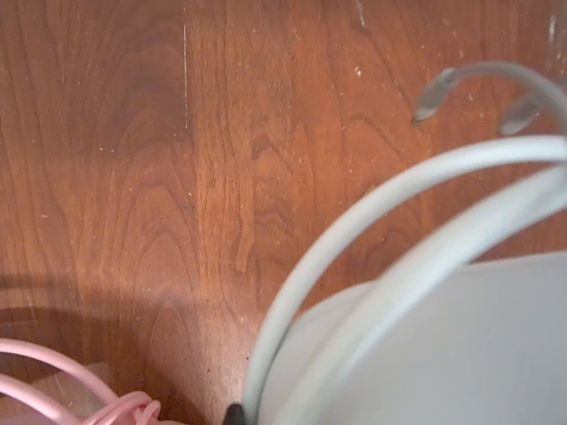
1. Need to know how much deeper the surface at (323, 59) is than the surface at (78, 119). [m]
0.033
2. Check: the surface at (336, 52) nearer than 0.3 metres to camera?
Yep.
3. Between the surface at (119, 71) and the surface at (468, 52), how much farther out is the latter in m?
0.053
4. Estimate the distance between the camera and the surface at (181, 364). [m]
0.204
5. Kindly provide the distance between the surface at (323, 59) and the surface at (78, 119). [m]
0.144
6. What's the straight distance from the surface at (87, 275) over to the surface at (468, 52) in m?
0.268
